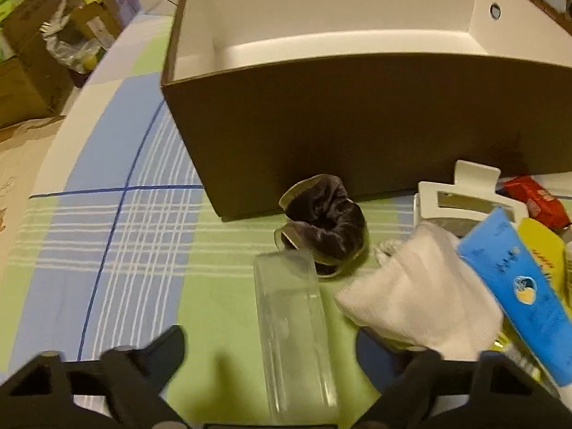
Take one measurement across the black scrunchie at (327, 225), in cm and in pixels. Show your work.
Physical size: about 6.0 cm
Opposite edges: (288, 189), (351, 262)
Size in pixels = sqrt((351 - 288)^2 + (262 - 189)^2) = 96 px
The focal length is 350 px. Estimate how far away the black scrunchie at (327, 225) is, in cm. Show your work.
Distance = focal length * physical size / size in pixels = 350 * 6.0 / 96 = 21.9 cm
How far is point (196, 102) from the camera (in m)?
0.155
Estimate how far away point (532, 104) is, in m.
0.164
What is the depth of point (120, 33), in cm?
79.3
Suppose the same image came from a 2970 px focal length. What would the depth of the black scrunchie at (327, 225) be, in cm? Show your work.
Distance = focal length * physical size / size in pixels = 2970 * 6.0 / 96 = 185.6 cm
